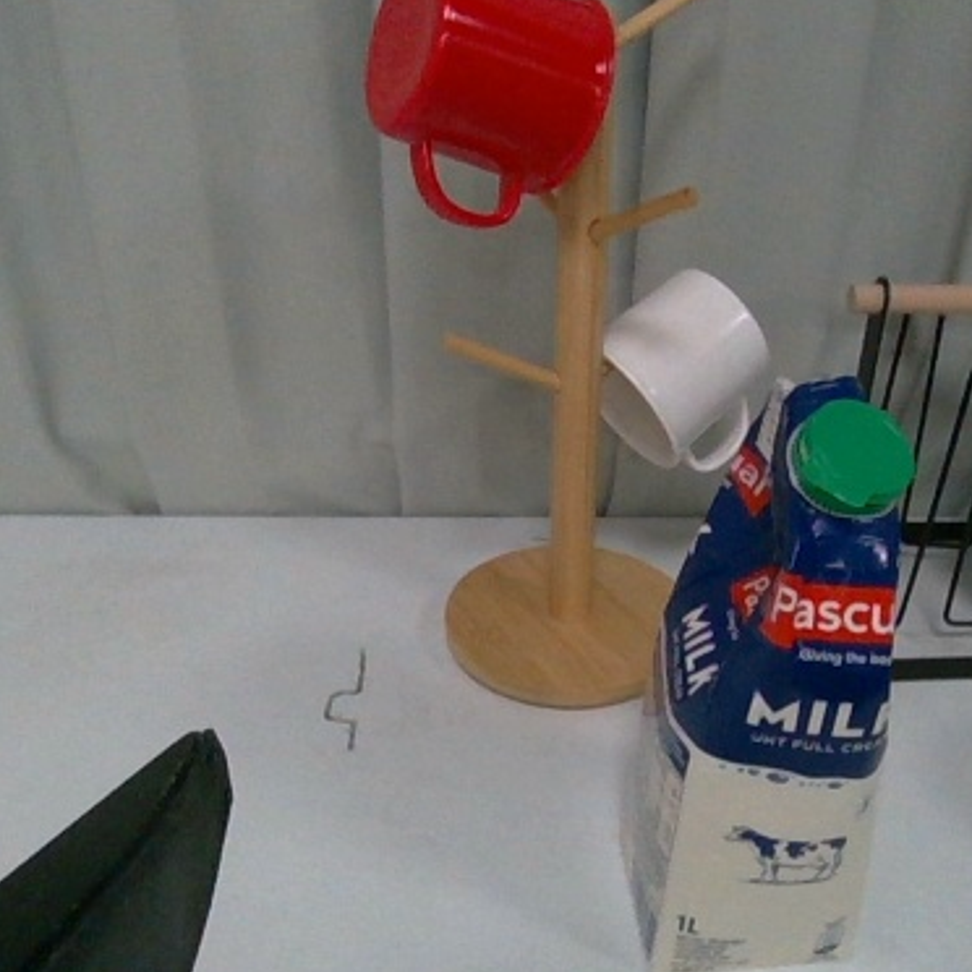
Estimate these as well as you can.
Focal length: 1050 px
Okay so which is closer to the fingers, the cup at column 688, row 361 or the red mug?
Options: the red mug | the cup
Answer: the red mug
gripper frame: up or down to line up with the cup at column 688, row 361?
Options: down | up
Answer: down
